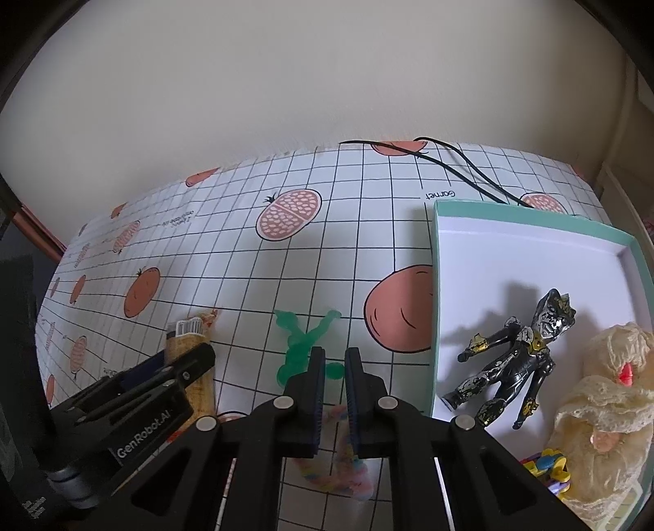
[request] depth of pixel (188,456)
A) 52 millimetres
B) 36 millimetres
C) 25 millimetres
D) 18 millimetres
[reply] A)
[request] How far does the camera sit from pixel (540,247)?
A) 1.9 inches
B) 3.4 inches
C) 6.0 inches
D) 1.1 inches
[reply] C)
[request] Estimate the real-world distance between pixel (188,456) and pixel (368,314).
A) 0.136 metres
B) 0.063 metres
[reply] A)
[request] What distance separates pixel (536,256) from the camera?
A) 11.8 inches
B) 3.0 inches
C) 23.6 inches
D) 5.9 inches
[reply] D)
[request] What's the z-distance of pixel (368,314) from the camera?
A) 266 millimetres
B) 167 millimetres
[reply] B)
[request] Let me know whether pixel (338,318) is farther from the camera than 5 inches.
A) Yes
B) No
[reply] A)
